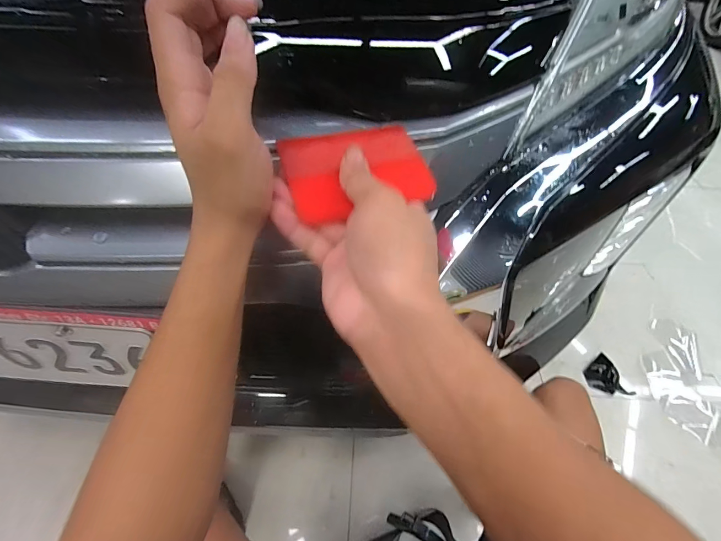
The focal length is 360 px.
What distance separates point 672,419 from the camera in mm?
1131

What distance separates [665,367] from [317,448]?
48.57 inches

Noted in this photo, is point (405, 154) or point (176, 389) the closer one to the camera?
point (176, 389)

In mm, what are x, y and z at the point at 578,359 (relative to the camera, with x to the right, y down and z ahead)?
(742, 303, 1221)

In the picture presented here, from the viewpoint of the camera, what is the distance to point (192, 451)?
240mm

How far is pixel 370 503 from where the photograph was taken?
933 millimetres

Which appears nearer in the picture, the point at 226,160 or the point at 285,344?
the point at 226,160

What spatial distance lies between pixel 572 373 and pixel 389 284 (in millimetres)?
1300

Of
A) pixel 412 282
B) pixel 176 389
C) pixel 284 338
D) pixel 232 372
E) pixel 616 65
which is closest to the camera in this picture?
pixel 412 282

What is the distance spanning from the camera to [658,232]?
4.796 ft

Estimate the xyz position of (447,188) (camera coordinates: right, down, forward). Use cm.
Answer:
(7.8, -7.4, 32.1)

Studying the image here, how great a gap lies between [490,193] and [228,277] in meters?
0.231

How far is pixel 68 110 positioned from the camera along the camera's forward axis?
39.2 centimetres

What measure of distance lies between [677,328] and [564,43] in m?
1.426

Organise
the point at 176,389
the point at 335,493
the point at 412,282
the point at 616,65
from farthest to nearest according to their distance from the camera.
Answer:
1. the point at 335,493
2. the point at 616,65
3. the point at 176,389
4. the point at 412,282

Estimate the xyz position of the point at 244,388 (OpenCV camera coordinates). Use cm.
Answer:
(-17.4, 17.7, 55.0)

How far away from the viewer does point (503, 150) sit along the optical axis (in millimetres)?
330

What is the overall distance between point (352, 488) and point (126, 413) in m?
0.878

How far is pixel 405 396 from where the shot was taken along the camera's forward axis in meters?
0.192

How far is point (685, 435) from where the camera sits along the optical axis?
1.090 metres

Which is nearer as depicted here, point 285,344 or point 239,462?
point 285,344

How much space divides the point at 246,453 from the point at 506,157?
1.030 meters

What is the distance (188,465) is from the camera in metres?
0.238
